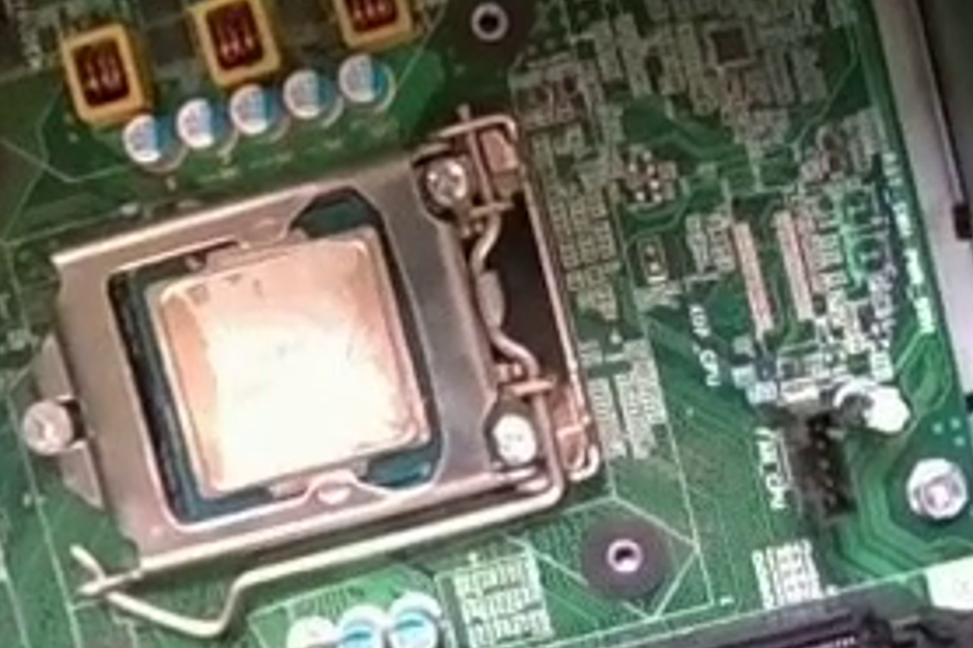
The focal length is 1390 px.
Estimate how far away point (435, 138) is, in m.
0.18
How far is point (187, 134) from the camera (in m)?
0.18
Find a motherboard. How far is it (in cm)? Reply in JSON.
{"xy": [187, 253], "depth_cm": 18.6}
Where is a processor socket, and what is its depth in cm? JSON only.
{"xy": [309, 376], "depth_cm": 18.7}
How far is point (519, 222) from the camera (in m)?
0.19
